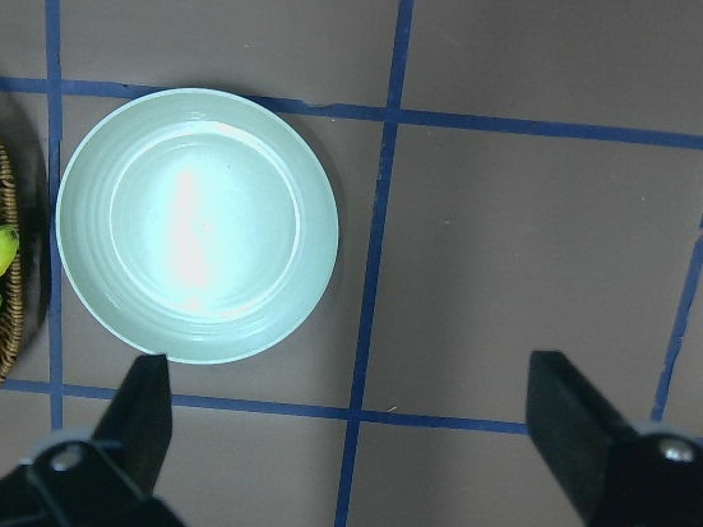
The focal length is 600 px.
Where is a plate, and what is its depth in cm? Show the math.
Location: (197, 211)
Opposite edges: (56, 225), (337, 225)
Span in pixels = 337 - 56 = 281 px
True span: about 19.6 cm
Depth = focal length * true span / span in pixels = 600 * 19.6 / 281 = 41.9 cm
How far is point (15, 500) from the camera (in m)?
0.096
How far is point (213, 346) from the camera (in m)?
0.443
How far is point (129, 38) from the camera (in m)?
0.411
